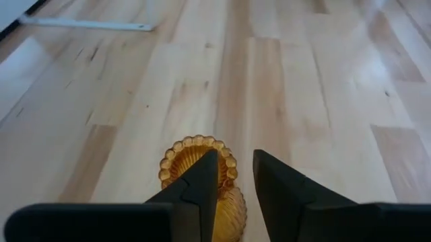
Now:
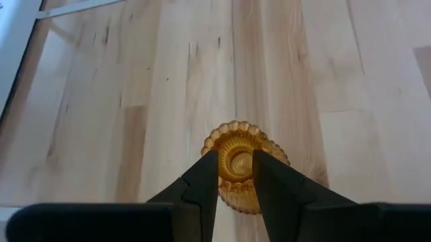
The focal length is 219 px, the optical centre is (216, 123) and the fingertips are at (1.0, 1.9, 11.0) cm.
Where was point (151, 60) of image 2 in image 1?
[135, 86]
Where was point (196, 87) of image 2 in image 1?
[176, 120]
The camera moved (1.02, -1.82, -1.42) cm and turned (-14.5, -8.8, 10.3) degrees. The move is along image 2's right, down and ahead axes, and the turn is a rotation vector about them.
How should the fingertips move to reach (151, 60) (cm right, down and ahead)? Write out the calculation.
In image 1: (135, 86)
Lens distortion: small
With the camera's turn undone = (135, 86) rotated by (14.5, 8.8, -10.3) degrees = (157, 42)
Shift in y = 42 - 60 = -18 px
Pixels from centre = 42 - 123 = -81 px
Depth = (focal length · move down - pixels from centre · move ahead) / shift = (219 · (-1.82) - (-81) · (-1.42)) / (-18) = (-398.58 - 115.02) / (-18) = -513.6 / (-18) = 28.5 cm
Right of the camera ≈ -8.6 cm
Down from the camera ≈ -8.4 cm
From the fingertips = (right, down, depth) - fingertips = (-8.6, -8.4, 28.5) - (1.0, 1.9, 11.0) = (-9.6, -10.3, 17.5) cm
Between the fingers? no
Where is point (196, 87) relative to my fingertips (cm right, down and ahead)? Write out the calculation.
In image 1: (176, 120)
Lens distortion: small
With the camera's turn undone = (176, 120) rotated by (14.5, 8.8, -10.3) degrees = (204, 68)
Shift in y = 68 - 87 = -19 px
Pixels from centre = 68 - 123 = -55 px
Depth = (focal length · move down - pixels from centre · move ahead) / shift = (219 · (-1.82) - (-55) · (-1.42)) / (-19) = (-398.58 - 78.1) / (-19) = -476.68 / (-19) = 25.1 cm
Right of the camera = (x - centre x) · depth / focal length = (196 - 216) · 25.1 / 219 = -2.3 cm
Down from the camera = (y - centre y) · depth / focal length = (87 - 123) · 25.1 / 219 = -4.1 cm
From the fingertips = (right, down, depth) - fingertips = (-2.3, -4.1, 25.1) - (1.0, 1.9, 11.0) = (-3.3, -6.0, 14.1) cm
Between the fingers? no
